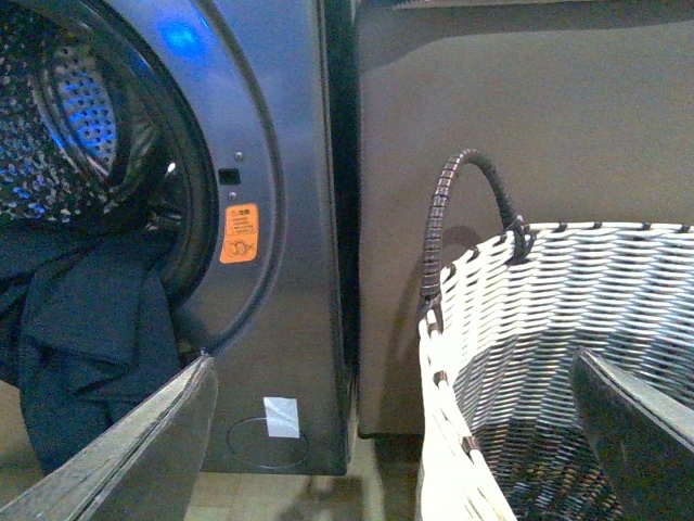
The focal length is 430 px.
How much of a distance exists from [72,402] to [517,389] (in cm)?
49.9

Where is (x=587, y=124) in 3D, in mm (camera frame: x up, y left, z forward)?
(119, -201, 360)

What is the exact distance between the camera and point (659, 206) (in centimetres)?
39.4

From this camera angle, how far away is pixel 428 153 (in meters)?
0.38

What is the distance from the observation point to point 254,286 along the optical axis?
1.452 ft

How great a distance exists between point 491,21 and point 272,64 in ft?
0.56

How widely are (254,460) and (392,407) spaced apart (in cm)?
20.8

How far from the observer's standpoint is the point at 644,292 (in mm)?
405

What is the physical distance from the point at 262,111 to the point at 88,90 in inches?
22.60

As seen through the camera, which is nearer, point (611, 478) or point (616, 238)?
point (611, 478)

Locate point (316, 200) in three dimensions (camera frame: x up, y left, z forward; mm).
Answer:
(59, 28, 389)

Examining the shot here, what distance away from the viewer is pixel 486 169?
0.32m

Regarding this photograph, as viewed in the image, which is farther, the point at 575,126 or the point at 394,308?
the point at 394,308

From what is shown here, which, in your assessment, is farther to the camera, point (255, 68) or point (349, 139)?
point (349, 139)

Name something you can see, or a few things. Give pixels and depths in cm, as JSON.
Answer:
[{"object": "grey-and-white woven basket", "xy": [522, 326], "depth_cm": 42.2}, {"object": "machine", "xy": [294, 163], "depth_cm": 37.3}, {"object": "dark handle", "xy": [433, 234], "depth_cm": 26.2}, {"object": "clothes", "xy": [87, 337], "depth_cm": 44.1}]

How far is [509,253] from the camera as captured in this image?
0.36m

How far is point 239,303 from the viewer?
45.5 cm

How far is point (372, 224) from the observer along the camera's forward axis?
1.404 feet
